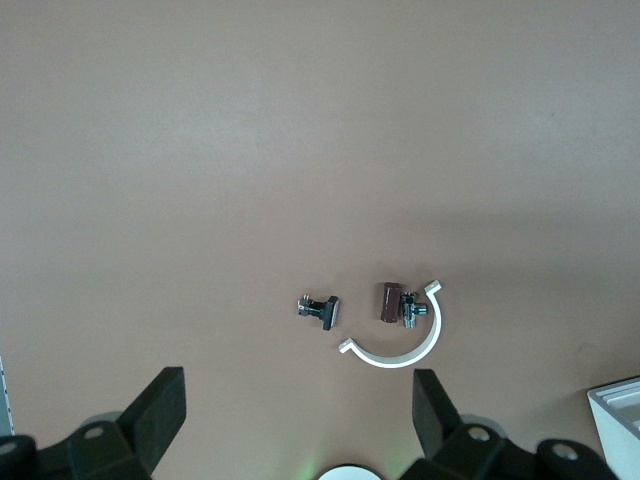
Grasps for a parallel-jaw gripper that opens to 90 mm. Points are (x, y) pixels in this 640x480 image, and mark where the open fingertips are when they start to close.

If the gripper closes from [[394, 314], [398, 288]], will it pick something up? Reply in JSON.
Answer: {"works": false, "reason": "too_narrow"}

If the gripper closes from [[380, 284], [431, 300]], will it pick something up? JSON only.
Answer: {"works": false, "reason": "blocked"}

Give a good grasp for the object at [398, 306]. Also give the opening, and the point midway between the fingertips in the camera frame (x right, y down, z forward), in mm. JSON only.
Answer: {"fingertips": [[394, 325], [410, 286]], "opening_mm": 73, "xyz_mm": [132, 102, 644]}

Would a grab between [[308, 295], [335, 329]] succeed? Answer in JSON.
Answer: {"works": false, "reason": "slips"}

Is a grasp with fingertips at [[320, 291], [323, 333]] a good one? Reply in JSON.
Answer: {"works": true}

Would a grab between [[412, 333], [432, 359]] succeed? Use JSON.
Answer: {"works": true}

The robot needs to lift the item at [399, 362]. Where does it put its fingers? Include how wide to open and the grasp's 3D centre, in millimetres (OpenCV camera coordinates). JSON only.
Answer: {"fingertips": [[411, 342], [423, 360]], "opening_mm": 40, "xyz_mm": [161, 182, 660]}

